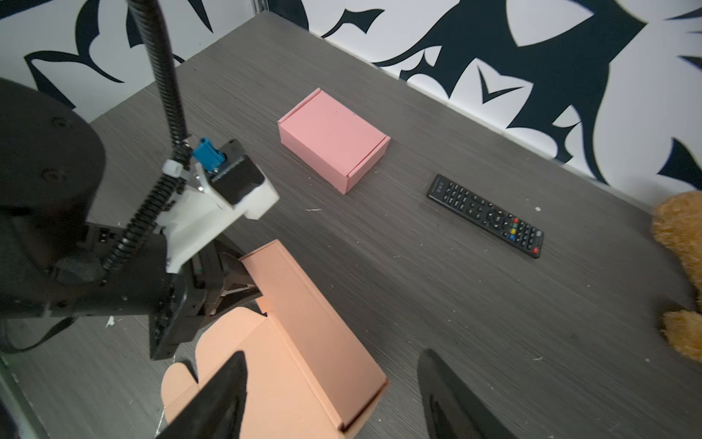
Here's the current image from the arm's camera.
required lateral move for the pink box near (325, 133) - Left
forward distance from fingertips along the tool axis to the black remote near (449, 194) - 28.8 cm
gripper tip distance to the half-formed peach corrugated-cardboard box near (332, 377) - 9.3 cm
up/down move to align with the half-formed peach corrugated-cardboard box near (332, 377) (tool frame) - 8.1 cm down
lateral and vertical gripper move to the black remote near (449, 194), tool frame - 17.9 cm to the right and 4.6 cm down
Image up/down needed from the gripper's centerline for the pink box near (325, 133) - Up
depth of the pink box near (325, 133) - 39.2 cm
